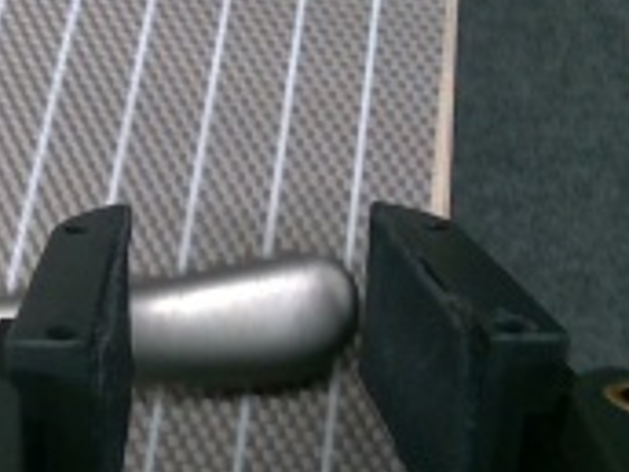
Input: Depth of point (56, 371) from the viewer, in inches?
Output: Estimated at 2.7 inches.
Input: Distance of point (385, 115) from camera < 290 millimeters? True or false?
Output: True.
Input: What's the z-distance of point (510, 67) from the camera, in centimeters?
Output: It's about 89.5 centimeters away.
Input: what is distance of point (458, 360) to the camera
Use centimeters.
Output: 7.7 centimeters, roughly.
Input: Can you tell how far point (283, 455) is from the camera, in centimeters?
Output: The depth is 11.9 centimeters.
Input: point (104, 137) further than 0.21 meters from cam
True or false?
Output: False.
